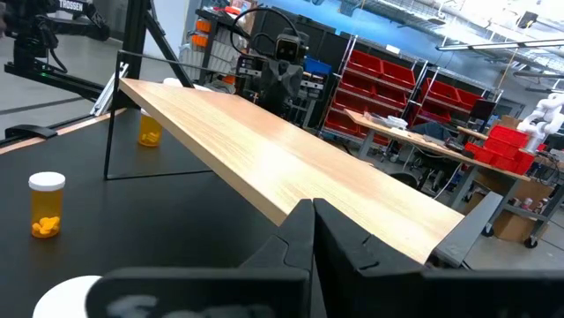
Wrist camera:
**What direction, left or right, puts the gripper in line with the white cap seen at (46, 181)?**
left

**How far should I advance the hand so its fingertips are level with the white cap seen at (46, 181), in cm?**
14.6 cm

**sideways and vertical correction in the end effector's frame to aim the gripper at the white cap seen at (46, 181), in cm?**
23.3 cm to the left, 5.6 cm down

